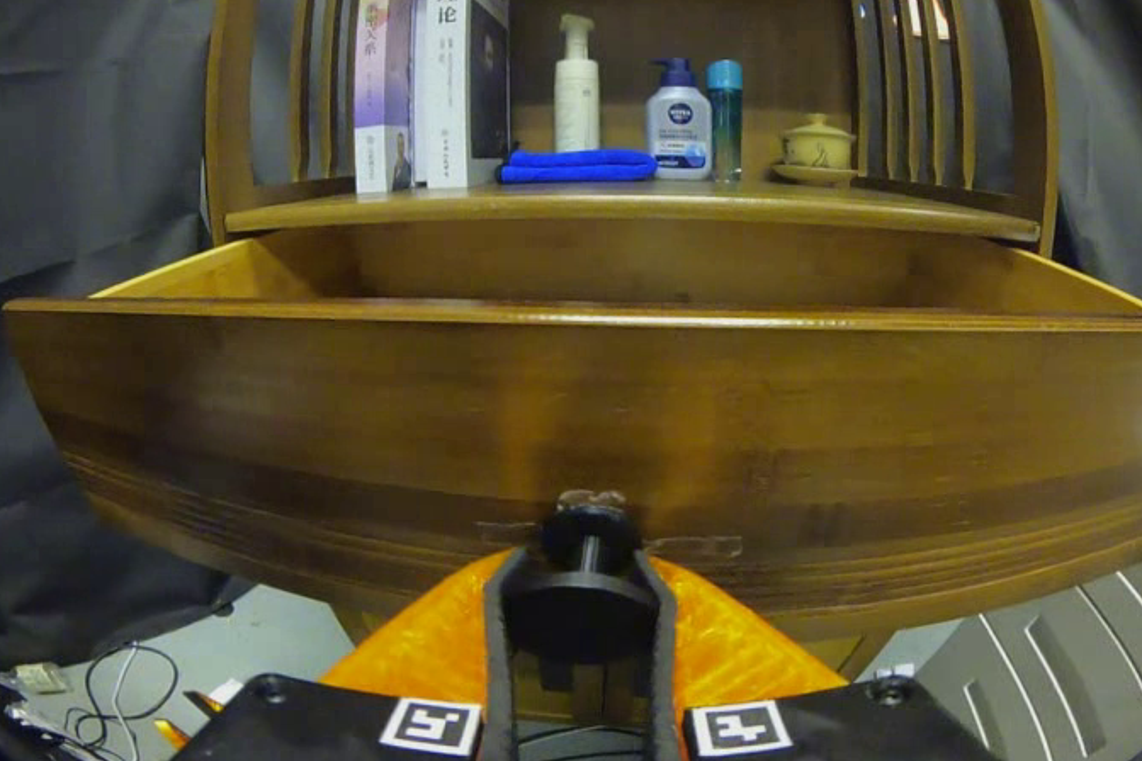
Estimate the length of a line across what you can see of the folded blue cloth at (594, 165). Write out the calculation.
Actual size ≈ 13.2 cm
Opposite edges: (501, 168), (654, 164)
Size in the image = √((654 − 501)² + (168 − 164)²) = 153 px
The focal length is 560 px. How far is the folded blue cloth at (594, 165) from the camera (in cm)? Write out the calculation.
Distance = focal length × actual size / size in the image = 560 × 13.2 / 153 = 48.3 cm
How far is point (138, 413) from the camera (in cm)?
14.8
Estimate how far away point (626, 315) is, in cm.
12.0
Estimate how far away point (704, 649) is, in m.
0.087
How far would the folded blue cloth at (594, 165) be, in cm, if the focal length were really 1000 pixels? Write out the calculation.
Distance = focal length × actual size / size in the image = 1000 × 13.2 / 153 = 86.3 cm
